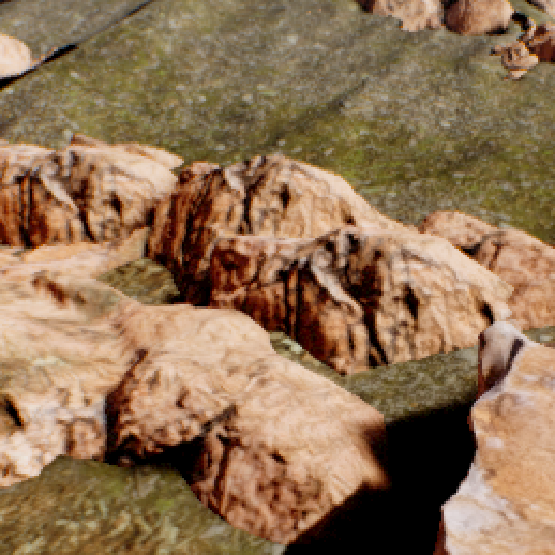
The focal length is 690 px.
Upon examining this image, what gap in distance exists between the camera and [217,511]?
2980 centimetres

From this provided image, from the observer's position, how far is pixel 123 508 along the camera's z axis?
3096 centimetres

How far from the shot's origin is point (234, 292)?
148ft

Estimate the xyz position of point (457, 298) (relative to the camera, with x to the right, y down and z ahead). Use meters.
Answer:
(10.70, 1.24, 39.67)

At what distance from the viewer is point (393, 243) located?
1619 inches

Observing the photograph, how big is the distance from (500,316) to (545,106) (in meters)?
45.9

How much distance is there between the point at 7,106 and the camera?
88562 millimetres

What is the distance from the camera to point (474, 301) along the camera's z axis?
132 feet

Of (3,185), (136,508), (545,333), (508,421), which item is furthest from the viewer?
(3,185)

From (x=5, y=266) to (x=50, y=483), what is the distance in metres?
24.4

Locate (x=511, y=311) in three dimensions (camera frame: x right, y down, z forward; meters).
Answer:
(14.39, 2.02, 40.55)

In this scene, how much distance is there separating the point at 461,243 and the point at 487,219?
917 centimetres

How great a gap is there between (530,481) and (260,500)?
13.8 m

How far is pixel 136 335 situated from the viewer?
139 feet

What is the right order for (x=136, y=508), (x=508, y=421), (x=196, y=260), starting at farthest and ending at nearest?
(x=196, y=260), (x=136, y=508), (x=508, y=421)

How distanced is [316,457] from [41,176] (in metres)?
42.1

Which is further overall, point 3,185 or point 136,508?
point 3,185

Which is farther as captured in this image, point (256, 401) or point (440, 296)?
point (440, 296)

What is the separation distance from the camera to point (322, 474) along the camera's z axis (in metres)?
27.9

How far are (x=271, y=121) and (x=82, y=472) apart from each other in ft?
186

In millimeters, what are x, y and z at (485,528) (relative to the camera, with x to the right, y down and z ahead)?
(5208, 6321, 16003)

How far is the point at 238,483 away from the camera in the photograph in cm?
2976
